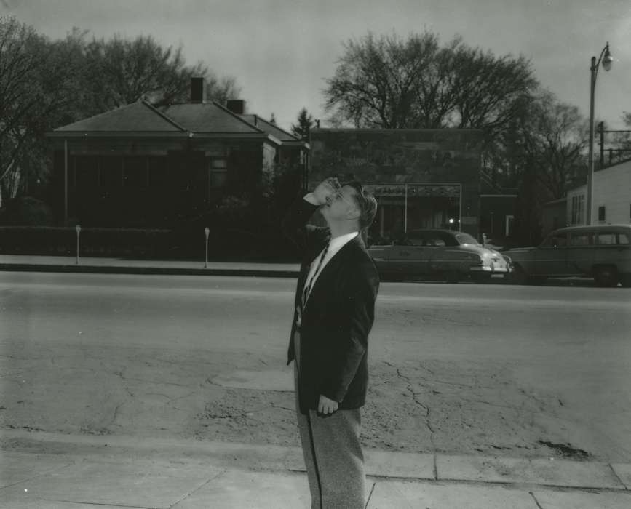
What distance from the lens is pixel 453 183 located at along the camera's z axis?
31453 mm

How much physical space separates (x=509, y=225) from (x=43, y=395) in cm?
5640

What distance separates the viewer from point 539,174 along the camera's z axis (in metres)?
63.3

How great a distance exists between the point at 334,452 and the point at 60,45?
1559 inches

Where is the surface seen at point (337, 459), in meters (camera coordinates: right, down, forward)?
(0.09, 0.86, 3.19)

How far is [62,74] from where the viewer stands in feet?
125

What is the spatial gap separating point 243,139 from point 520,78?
19.9 m

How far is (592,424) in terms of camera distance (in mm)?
5605

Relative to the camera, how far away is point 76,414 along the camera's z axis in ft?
19.0

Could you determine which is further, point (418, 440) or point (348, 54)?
point (348, 54)

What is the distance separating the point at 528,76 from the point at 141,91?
26247mm

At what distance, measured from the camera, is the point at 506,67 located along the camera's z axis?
4503 cm

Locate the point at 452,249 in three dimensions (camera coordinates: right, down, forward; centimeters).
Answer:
(352, -14, 1947)

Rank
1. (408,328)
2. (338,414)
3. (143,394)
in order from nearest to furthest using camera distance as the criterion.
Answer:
(338,414) < (143,394) < (408,328)

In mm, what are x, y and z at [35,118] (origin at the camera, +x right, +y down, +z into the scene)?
(-14878, -7246, 40188)

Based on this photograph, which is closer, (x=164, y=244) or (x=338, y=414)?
(x=338, y=414)

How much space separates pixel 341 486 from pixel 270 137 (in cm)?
3246

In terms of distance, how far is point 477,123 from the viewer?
156 feet

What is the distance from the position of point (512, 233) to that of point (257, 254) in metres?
26.9

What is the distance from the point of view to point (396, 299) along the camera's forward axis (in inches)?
520

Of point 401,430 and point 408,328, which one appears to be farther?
point 408,328

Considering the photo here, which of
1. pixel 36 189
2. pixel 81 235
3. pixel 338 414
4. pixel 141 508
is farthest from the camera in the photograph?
pixel 36 189

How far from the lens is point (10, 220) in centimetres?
3503
